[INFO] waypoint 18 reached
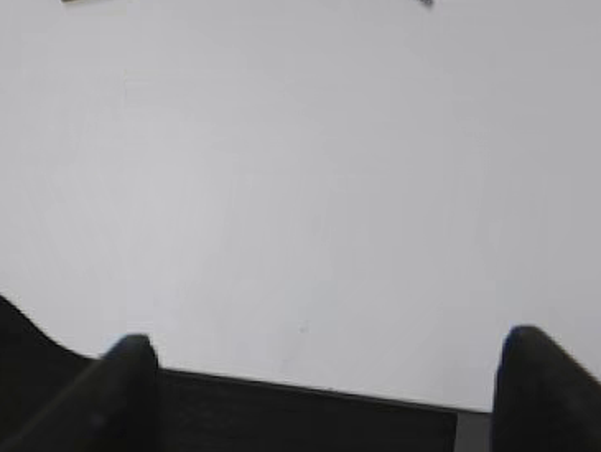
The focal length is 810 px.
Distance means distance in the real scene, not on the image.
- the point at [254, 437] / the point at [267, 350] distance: 76.3 centimetres
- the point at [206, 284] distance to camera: 33.0 centimetres
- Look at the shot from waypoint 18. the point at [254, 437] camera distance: 104.9 centimetres
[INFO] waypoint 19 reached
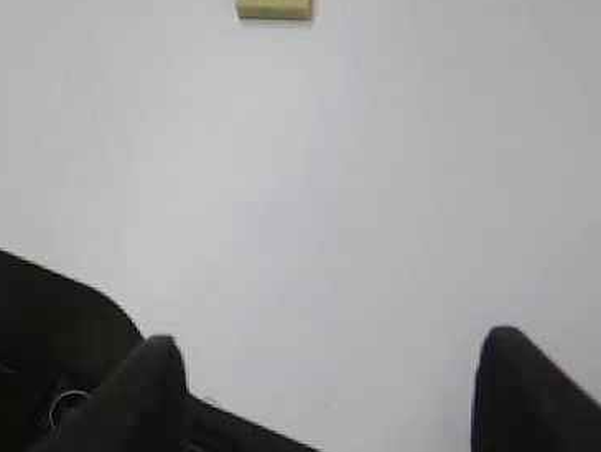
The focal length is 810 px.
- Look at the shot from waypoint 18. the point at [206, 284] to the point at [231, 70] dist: 9.8 centimetres
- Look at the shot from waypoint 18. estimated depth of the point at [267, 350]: 32.0 centimetres
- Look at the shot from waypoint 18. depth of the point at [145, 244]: 33.6 centimetres
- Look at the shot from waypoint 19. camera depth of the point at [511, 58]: 34.7 centimetres
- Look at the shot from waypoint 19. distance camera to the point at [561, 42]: 34.8 centimetres
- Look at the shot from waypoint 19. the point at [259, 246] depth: 33.3 centimetres
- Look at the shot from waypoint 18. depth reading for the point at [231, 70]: 36.0 centimetres
